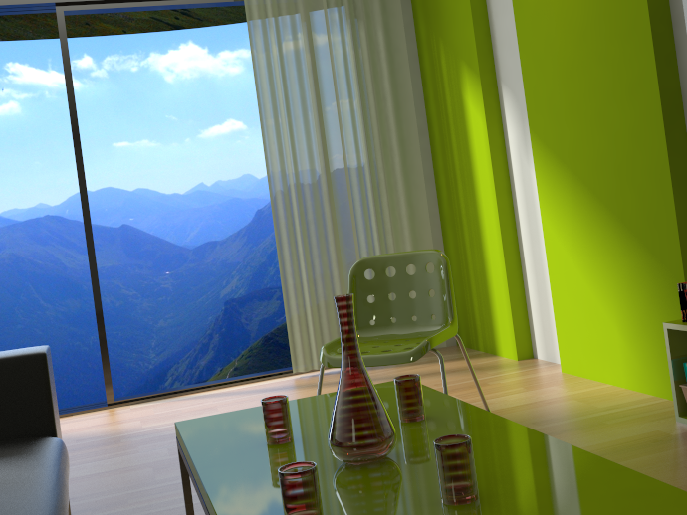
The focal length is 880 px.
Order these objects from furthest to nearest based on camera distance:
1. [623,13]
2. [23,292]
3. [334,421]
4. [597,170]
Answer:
[23,292]
[597,170]
[623,13]
[334,421]

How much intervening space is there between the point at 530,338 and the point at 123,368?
745 centimetres

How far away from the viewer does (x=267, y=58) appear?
5415 millimetres

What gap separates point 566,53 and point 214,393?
283 cm

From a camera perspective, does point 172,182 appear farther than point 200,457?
Yes

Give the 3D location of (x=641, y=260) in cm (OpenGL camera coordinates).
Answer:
(127, -1, -374)

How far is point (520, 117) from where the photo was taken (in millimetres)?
4800

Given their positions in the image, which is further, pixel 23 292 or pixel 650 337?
pixel 23 292

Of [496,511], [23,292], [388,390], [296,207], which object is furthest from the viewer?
[23,292]

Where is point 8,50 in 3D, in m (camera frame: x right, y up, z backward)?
(-4.15, 2.57, -10.91)

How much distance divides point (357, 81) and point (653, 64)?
2.42 m

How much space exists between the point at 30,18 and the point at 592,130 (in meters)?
9.00

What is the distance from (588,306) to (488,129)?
129 cm

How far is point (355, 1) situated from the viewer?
559cm

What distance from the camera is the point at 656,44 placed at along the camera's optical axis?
3.44m

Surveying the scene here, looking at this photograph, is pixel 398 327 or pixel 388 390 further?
pixel 398 327

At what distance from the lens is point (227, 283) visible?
11616 mm

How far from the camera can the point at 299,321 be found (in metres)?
5.47

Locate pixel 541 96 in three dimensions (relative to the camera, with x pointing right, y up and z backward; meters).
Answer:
(0.98, 0.80, -4.35)

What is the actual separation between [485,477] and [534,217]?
10.2 ft

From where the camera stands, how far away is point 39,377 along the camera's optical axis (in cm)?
299

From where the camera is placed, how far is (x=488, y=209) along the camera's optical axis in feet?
16.8

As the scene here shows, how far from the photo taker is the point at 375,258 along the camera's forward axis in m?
3.80
